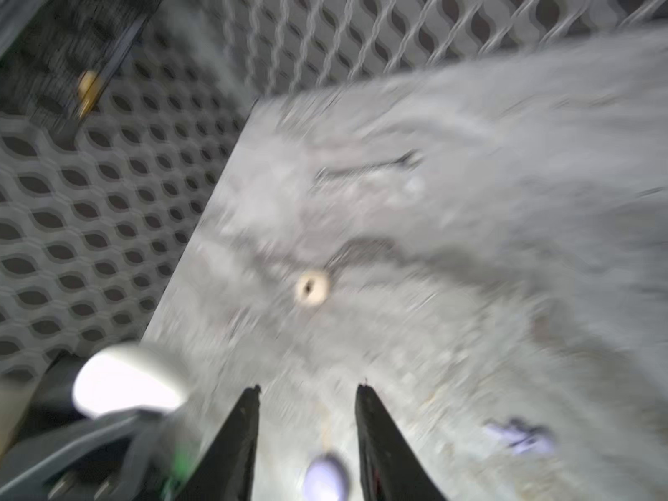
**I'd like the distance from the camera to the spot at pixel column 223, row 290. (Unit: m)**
0.505 metres

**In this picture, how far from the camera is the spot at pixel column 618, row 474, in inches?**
9.9 inches

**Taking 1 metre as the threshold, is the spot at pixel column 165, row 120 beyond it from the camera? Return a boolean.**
false

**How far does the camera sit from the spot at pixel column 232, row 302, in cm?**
48.6 centimetres

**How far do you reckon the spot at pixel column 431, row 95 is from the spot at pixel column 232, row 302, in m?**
0.477 metres

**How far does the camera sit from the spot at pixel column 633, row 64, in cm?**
37.1 centimetres

